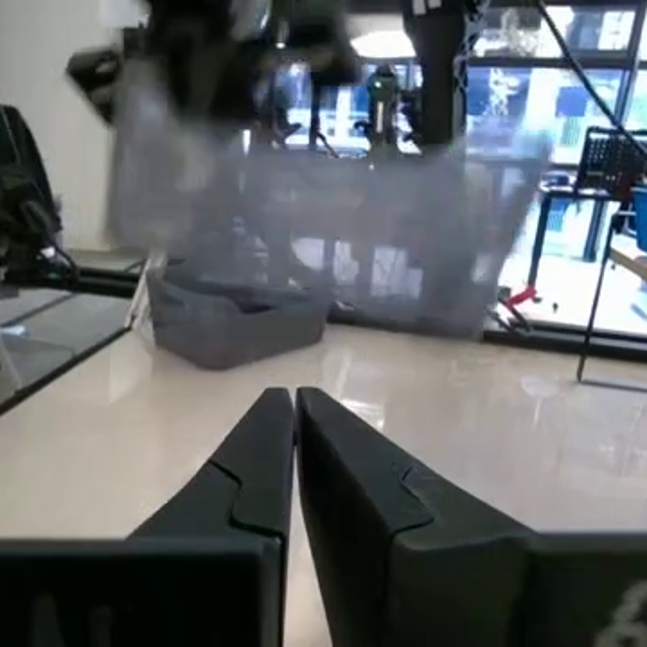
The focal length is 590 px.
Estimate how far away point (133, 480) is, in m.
0.420
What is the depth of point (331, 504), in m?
0.081
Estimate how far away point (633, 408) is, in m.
0.567
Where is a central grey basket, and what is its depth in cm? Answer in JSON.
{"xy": [227, 324], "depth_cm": 61.8}
